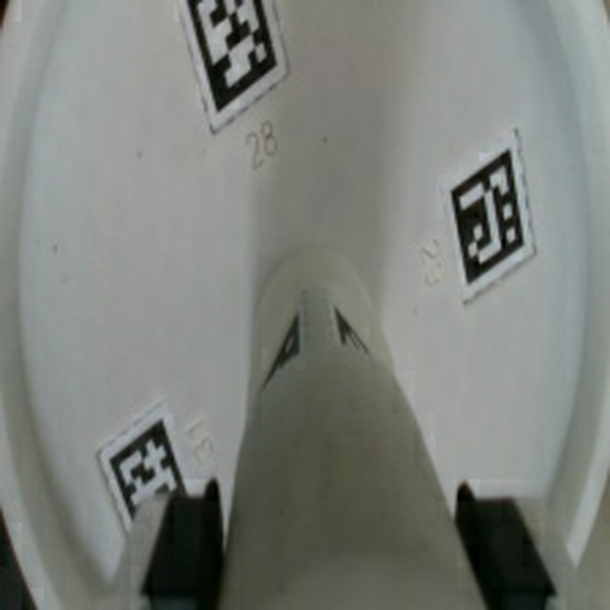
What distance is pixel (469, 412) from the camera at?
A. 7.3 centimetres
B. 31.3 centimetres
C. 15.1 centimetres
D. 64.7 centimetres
C
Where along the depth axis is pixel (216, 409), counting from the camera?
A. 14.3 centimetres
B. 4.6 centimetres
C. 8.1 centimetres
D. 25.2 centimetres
A
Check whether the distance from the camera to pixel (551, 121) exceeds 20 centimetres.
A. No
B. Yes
A
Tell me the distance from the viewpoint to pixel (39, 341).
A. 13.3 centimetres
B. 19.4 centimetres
A
